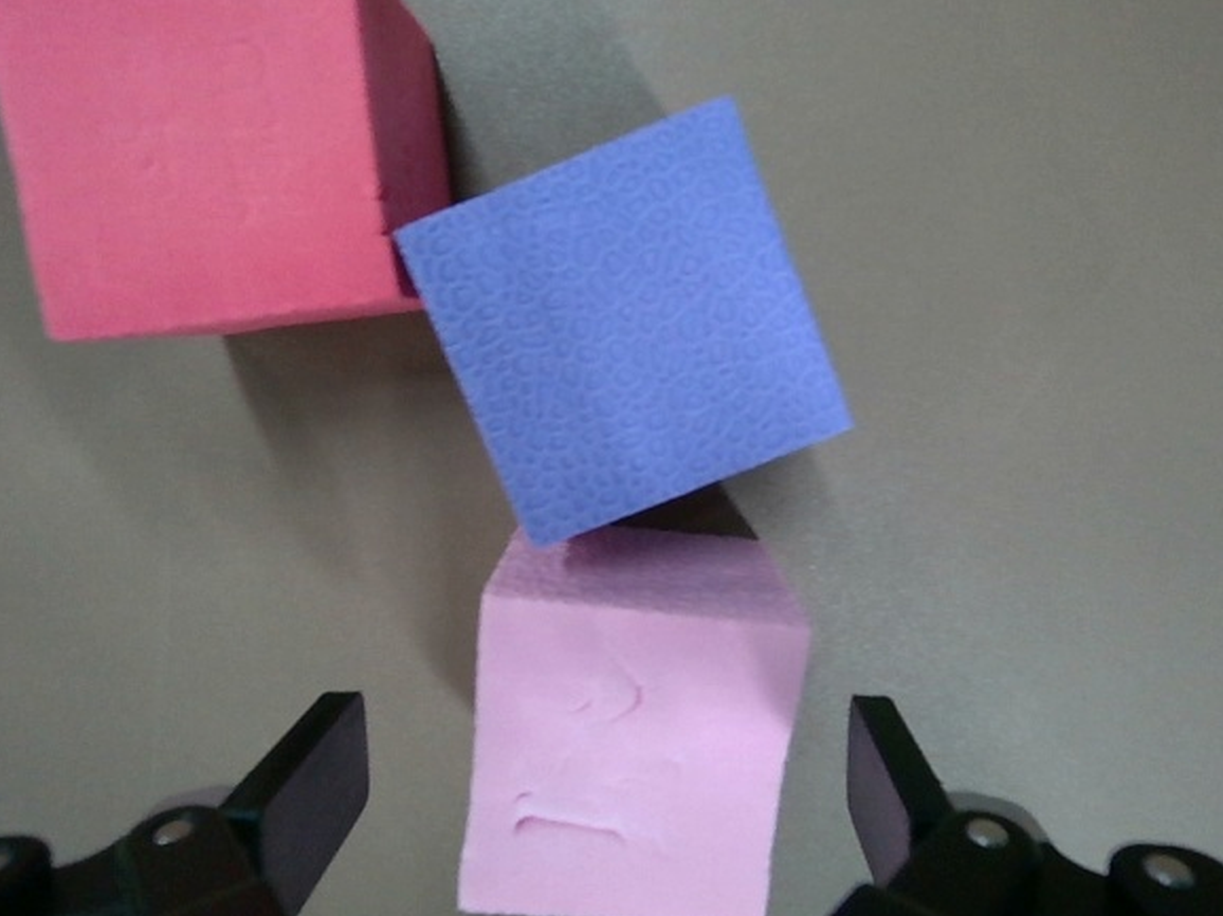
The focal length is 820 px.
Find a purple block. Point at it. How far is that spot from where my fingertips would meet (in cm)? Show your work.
Where the fingertips would meet: at (606, 742), depth ≈ 16.4 cm
Purple block: at (621, 352), depth ≈ 14.0 cm
Ahead = object depth - fingertip depth = 14.0 - 16.4 = -2.4 cm
Right of the fingertips ≈ 0.4 cm
Down from the fingertips ≈ -7.6 cm
Total distance = sqrt(ahead^2 + right^2 + down^2) = sqrt((-2.4)^2 + 0.4^2 + (-7.6)^2) = 8.0 cm
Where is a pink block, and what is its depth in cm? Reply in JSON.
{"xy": [633, 743], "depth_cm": 15.0}
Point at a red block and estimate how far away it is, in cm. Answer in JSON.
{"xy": [197, 117], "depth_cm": 13.2}
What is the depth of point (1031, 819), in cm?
21.8
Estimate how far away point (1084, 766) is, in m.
0.217
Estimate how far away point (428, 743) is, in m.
0.211
